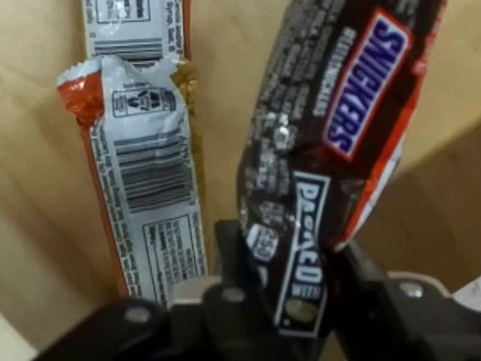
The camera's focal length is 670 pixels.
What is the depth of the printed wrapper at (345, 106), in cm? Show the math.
True span ≈ 3.0 cm
Edges: (263, 82), (406, 125)
Span in the image = √((406 - 263)² + (125 - 82)²) = 149 px
Depth = focal length × true span / span in the image = 670 × 3.0 / 149 = 13.5 cm
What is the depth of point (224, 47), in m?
0.268
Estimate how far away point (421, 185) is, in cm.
29.2
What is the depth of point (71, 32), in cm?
26.4
